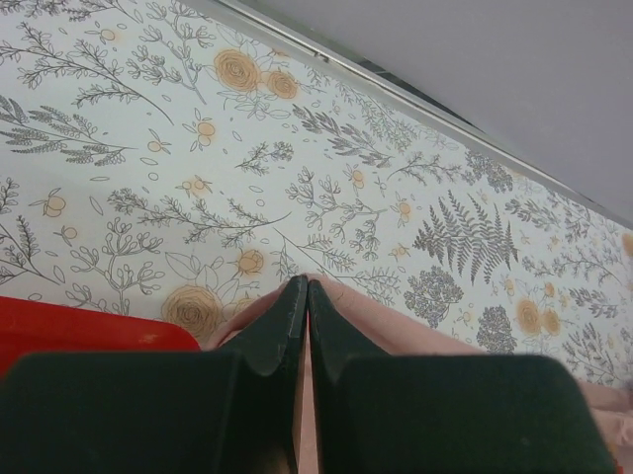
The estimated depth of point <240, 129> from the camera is 0.309 m.
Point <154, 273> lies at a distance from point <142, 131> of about 0.101 m.
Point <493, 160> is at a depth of 0.462 m.
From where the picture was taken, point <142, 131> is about 0.271 m away.
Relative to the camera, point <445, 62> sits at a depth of 0.406 m.
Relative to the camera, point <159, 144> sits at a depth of 0.275 m.
